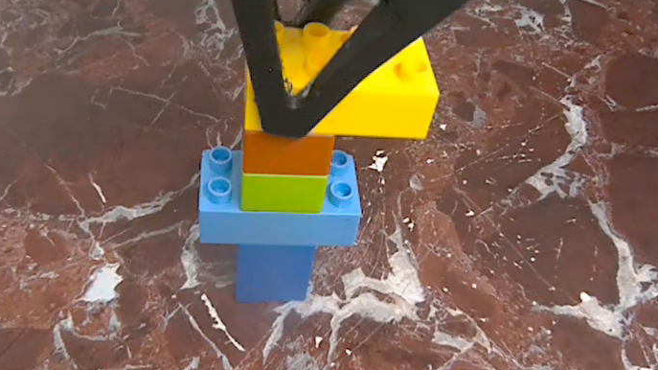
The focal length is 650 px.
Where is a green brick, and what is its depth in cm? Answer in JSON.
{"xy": [270, 191], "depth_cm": 24.3}
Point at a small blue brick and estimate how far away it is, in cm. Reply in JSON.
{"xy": [270, 266], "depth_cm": 28.0}
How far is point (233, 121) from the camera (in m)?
0.366
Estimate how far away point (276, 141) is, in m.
0.227
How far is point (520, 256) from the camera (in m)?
0.323
